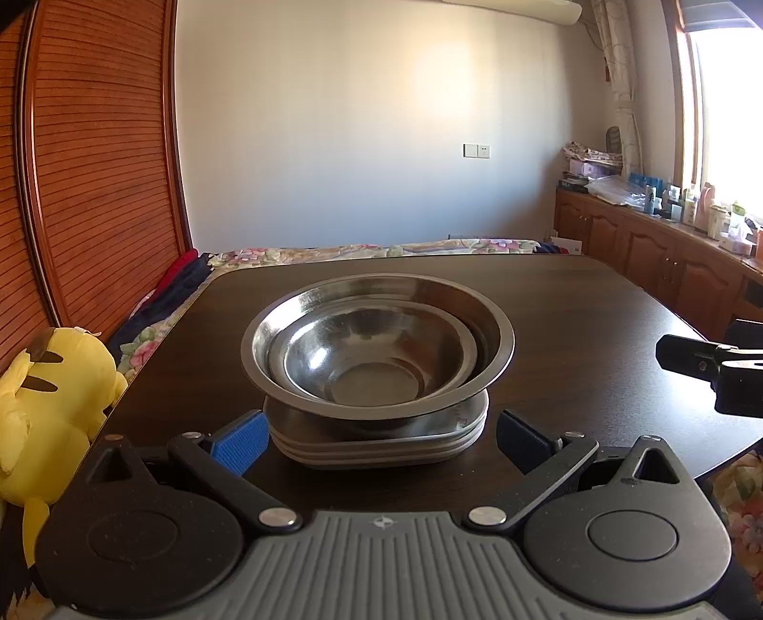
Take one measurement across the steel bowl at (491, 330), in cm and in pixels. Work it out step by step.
True span ≈ 16.6 cm
Edge pixels: (241, 347), (513, 347)
Span in pixels = 513 - 241 = 272 px
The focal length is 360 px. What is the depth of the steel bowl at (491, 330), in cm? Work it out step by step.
Distance = focal length · true span / span in pixels = 360 · 16.6 / 272 = 22.0 cm
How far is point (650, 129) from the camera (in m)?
1.390
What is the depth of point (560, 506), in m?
0.060
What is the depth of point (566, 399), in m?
0.260
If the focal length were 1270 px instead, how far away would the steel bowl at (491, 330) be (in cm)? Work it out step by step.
Distance = focal length · true span / span in pixels = 1270 · 16.6 / 272 = 77.5 cm
